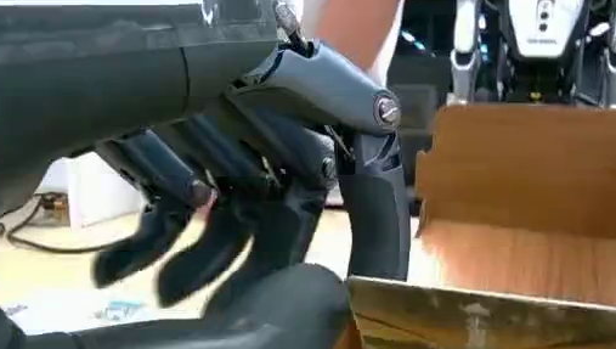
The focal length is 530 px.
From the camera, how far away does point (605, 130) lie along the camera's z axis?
0.233m

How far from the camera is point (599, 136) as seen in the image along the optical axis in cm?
23.5

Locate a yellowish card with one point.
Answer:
[485,344]

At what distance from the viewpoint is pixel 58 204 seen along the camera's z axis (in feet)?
1.999

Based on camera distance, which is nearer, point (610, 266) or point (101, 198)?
point (610, 266)

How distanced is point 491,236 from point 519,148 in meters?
0.044

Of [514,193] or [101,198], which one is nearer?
[514,193]

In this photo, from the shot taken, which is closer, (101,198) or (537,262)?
(537,262)

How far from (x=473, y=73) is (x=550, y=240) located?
1.820m

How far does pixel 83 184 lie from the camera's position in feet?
1.797

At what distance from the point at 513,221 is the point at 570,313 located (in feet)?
0.547

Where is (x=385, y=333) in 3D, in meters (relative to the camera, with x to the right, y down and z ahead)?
(0.019, 0.038, 0.122)

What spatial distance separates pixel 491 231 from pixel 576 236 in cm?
4.0

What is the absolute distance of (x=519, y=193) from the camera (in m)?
0.251

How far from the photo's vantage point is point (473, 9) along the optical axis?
194.7cm

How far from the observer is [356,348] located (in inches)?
5.96

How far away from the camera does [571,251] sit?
23.4 cm

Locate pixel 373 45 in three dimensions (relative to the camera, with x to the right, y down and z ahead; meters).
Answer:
(0.081, -0.154, 0.649)
